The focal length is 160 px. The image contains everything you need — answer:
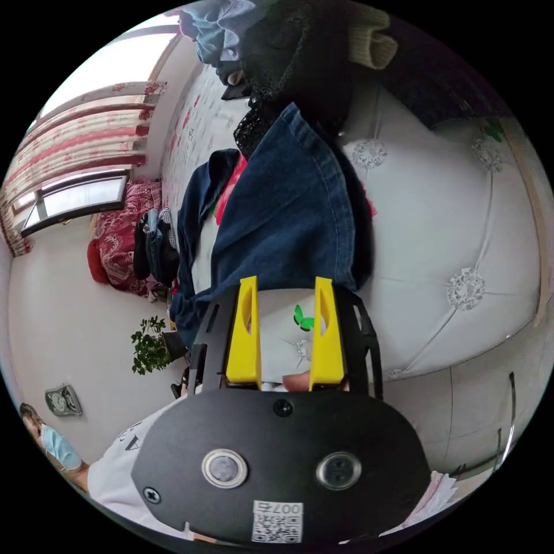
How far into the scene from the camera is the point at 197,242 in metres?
0.510

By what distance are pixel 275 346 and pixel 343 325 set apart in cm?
22.6

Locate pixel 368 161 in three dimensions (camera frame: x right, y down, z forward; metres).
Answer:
(0.091, -0.124, 0.123)

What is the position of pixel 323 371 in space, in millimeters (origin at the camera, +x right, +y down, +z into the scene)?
(19, 37, 61)

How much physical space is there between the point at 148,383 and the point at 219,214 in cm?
160.3

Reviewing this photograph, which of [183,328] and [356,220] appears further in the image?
[183,328]

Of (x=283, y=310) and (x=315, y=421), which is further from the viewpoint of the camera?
(x=283, y=310)

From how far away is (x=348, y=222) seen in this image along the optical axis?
146 millimetres

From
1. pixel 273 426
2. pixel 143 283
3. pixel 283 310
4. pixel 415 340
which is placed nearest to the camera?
pixel 273 426

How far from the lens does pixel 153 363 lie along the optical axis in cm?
87.5

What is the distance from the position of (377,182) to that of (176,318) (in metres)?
0.840

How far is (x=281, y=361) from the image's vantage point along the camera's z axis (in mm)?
279

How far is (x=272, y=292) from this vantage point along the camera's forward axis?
0.260 meters

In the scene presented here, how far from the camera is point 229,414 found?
0.140 feet

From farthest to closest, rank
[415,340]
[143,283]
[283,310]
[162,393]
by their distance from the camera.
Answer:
[143,283] → [162,393] → [283,310] → [415,340]

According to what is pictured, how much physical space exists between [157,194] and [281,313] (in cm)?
189.2

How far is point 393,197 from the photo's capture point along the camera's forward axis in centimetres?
11.7

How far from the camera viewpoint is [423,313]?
11.6cm

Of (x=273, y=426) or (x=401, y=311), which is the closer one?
(x=273, y=426)

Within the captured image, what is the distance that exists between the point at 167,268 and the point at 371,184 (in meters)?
1.038

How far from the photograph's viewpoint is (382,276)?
142mm

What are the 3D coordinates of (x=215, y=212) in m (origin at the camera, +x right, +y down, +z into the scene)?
(-0.162, -0.185, 0.376)

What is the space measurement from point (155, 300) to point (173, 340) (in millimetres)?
718
